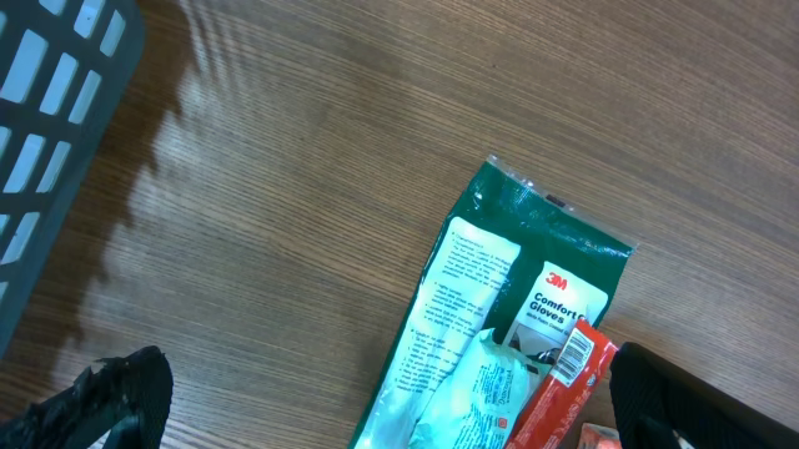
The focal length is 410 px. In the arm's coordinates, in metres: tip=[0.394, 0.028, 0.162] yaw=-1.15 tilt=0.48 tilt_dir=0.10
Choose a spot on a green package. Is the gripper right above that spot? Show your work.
Green package: at (522, 270)
Spot straight below the gripper: (355, 275)
Gap right in the picture ≈ 0.110 m
Gap up in the picture ≈ 0.004 m
Picture right, in the arm's axes = (cos(yaw), sin(yaw)) = (cos(-1.15), sin(-1.15)) = (0.408, -0.913)
Picture up, in the arm's axes = (-sin(yaw), cos(yaw)) = (0.913, 0.408)
Move = gap right * picture right + gap up * picture up = 0.110 * (0.408, -0.913) + 0.004 * (0.913, 0.408) = (0.049, -0.099) m
Target = tip + move = (0.394, 0.028) + (0.049, -0.099) = (0.443, -0.071) m
Distance to move = sqrt(0.049^2 + (-0.099)^2) = 0.110 m
Lined up (within 0.02 m)? 0.110 >= 0.02, so no
